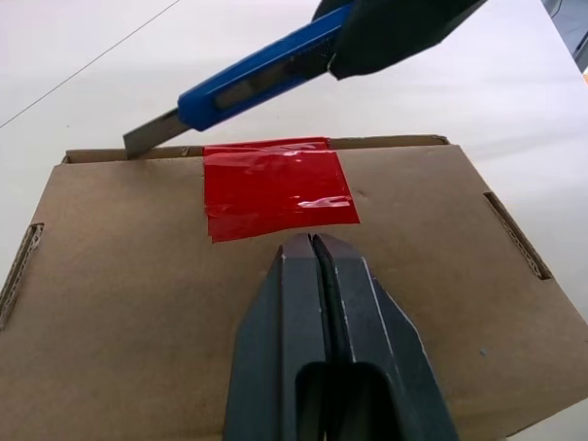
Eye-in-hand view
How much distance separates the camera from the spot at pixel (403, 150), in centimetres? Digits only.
15.5
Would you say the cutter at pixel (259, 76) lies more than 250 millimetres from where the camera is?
no
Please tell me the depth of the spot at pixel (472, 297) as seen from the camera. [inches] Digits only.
4.2
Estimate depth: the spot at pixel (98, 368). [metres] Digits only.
0.084
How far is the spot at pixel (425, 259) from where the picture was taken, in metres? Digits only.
0.116
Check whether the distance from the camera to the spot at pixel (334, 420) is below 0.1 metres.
yes
